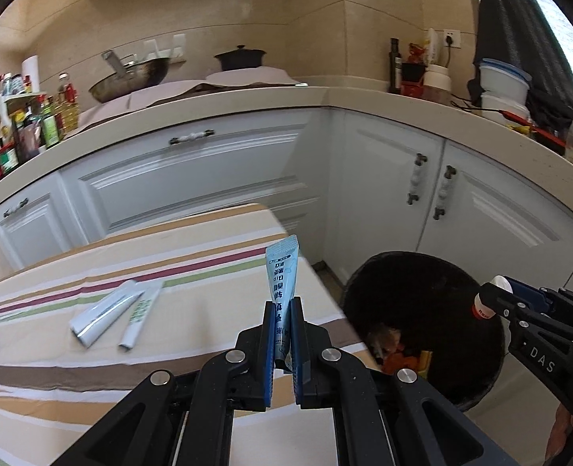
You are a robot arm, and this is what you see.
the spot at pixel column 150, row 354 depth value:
172 mm.
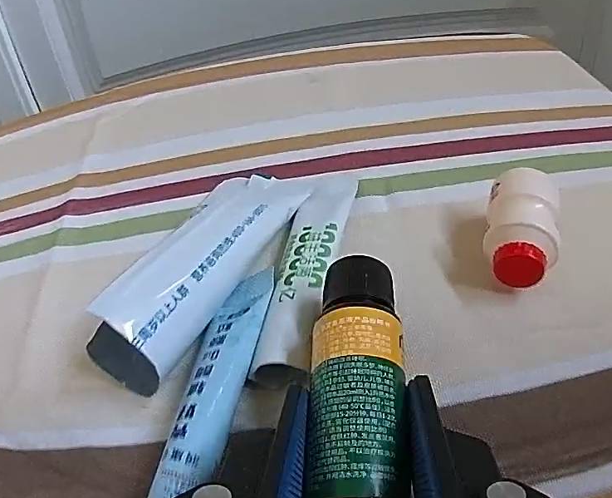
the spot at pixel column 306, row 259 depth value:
165 mm.
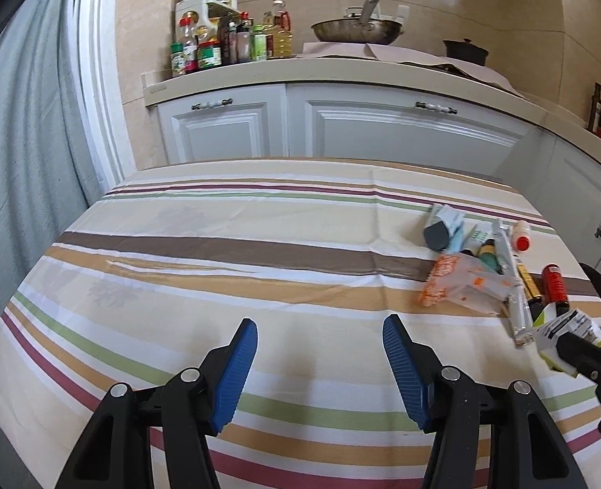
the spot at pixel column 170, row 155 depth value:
714 mm.
